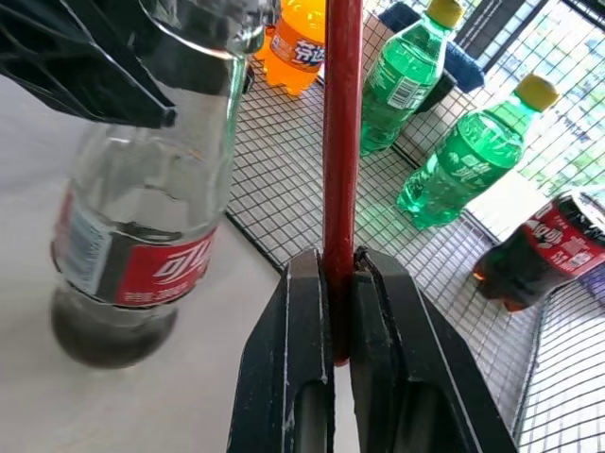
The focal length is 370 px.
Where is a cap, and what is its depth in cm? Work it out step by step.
Position in the image: (536, 92)
Edge pixels: (521, 80), (552, 103)
Size in pixels = sqrt((552 - 521)**2 + (103 - 80)**2) = 39 px
Actual size ~ 2.9 cm
Depth = focal length * actual size / size in pixels = 370 * 2.9 / 39 = 27.5 cm
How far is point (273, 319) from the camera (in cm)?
6.9
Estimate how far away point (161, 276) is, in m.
0.135
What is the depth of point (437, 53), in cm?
32.4
